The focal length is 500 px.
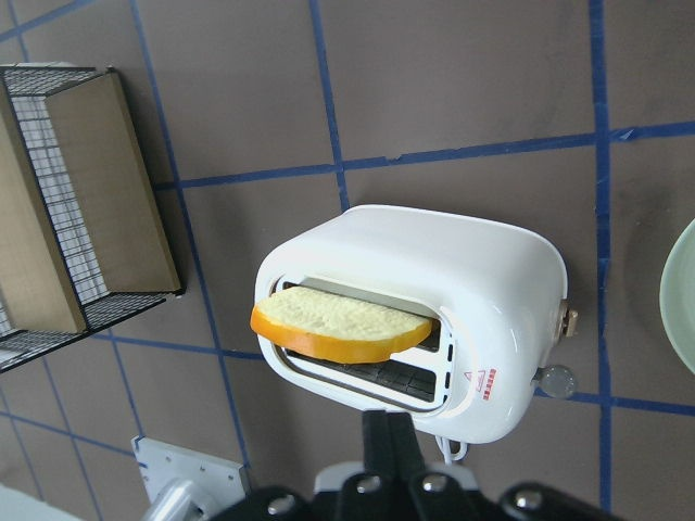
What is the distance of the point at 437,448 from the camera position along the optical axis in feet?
1.898

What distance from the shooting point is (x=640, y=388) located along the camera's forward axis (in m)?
0.447

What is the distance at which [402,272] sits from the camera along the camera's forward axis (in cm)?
34.7

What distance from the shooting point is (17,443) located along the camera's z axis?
46.11 inches

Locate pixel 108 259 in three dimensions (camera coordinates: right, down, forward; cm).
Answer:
(-36.0, 0.4, 73.4)

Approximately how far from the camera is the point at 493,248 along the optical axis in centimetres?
39.4

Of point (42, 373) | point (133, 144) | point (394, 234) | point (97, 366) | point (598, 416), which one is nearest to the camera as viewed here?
point (394, 234)

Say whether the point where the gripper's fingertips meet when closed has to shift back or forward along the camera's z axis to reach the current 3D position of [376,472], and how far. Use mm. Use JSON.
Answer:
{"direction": "back", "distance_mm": 44}

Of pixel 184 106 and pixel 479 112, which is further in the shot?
pixel 184 106

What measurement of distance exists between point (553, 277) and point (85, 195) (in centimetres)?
63.2

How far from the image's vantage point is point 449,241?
0.400m

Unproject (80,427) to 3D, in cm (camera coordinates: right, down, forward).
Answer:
(-54.1, 33.7, 99.0)

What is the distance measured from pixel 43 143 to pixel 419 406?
64.3 centimetres

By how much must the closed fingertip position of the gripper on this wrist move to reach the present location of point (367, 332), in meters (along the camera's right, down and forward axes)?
(-0.002, -0.013, 0.150)

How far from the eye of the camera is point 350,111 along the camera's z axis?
1.640 feet

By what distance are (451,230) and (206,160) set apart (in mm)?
332

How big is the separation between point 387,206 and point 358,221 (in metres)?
0.061

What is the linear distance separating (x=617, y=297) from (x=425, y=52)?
0.273 metres

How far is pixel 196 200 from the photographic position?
64.0cm

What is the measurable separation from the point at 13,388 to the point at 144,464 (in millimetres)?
436

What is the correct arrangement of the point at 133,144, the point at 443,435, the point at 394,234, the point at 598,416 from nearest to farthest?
the point at 443,435 < the point at 394,234 < the point at 598,416 < the point at 133,144

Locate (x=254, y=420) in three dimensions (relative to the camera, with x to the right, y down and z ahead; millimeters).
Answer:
(-143, 235, 721)

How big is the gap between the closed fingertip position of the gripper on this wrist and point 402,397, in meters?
0.224

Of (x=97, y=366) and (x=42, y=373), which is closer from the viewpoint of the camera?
(x=97, y=366)

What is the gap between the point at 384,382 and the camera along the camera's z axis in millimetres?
393

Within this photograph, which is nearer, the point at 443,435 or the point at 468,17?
the point at 443,435

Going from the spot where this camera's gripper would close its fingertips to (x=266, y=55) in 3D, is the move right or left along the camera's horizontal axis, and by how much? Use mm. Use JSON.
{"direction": "left", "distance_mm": 102}
